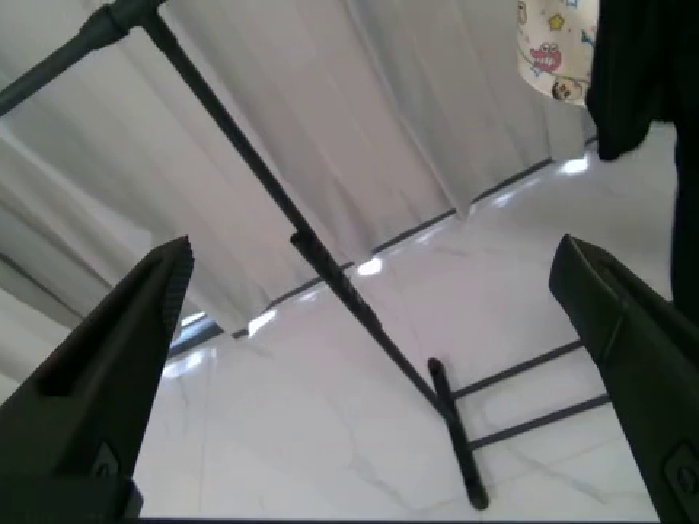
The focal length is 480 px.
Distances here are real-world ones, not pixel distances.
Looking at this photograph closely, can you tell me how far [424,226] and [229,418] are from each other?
0.951 meters

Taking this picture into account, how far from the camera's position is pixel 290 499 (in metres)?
1.256

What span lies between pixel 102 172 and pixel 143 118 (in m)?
0.205

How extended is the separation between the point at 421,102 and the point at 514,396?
2.896 ft

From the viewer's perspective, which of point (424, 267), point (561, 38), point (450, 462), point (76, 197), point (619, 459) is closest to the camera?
point (561, 38)

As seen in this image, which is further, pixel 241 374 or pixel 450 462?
pixel 241 374

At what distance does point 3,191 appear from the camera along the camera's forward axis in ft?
4.446

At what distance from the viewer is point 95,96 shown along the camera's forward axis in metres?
1.227

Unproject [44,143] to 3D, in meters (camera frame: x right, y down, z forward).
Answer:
(-0.815, -0.317, 1.215)

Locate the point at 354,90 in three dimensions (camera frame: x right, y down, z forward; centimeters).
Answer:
(1.5, -50.3, 138.0)

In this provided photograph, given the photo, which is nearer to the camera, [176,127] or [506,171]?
[176,127]

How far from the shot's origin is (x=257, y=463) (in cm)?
138.1

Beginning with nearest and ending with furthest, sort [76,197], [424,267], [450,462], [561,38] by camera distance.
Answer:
[561,38] → [450,462] → [76,197] → [424,267]

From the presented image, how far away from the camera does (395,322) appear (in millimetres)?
1495

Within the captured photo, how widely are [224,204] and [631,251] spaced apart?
1206 mm

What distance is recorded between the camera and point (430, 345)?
1.380m

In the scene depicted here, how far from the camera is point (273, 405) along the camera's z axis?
1.501 meters

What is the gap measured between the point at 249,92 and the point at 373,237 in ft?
2.205

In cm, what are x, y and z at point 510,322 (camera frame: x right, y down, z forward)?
(44.8, 17.0, 131.1)

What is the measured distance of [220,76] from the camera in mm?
1255

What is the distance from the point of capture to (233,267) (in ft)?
5.510

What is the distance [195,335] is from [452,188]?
3.699 ft

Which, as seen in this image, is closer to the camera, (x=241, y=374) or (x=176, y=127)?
(x=176, y=127)
